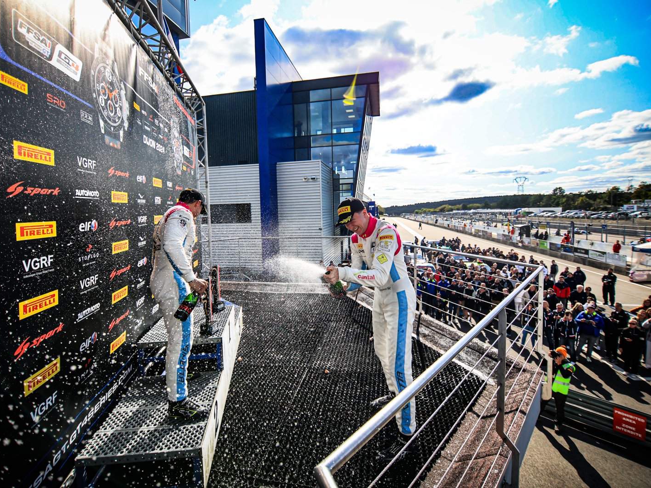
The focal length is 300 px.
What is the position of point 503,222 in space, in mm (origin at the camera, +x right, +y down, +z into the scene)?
(34627, -4282, 60416)

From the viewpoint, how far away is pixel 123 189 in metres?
3.96

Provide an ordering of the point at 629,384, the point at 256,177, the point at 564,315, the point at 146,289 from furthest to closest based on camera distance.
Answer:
the point at 256,177 → the point at 564,315 → the point at 629,384 → the point at 146,289

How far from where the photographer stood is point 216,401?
3.12 metres

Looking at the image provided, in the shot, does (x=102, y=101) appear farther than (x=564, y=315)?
No

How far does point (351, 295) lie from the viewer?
747 centimetres

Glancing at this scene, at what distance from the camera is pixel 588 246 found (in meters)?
23.5

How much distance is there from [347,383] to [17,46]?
460 centimetres

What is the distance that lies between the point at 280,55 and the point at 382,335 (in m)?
18.7

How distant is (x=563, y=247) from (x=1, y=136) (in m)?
31.9

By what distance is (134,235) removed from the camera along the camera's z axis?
4.26 m

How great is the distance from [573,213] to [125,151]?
95.5 metres

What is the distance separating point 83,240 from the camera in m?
3.03

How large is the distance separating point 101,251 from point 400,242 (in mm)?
3347

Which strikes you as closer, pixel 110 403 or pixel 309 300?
pixel 110 403

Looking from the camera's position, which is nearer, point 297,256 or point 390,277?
point 390,277

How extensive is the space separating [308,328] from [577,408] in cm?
638

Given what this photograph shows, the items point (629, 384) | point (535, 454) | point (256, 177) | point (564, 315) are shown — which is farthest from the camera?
point (256, 177)

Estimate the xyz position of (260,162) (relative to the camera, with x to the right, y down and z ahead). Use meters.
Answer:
(-3.46, -4.29, 15.89)

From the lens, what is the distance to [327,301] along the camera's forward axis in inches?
283

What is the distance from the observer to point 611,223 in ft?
146

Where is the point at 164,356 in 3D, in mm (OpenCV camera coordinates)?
(-2197, 1535, 4068)

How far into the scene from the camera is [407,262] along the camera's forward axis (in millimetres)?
8722
